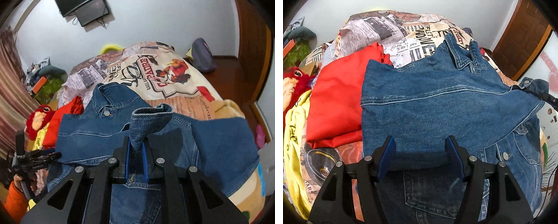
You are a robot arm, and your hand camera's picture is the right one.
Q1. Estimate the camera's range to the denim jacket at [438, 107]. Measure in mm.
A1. Its depth is about 150 millimeters.

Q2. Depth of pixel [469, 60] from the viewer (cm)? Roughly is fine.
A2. I'd estimate 22 centimeters.

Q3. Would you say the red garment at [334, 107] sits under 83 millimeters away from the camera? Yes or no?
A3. No

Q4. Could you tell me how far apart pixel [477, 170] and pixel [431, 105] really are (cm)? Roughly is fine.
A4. ~11 centimeters

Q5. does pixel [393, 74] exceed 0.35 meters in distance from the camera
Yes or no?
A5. No

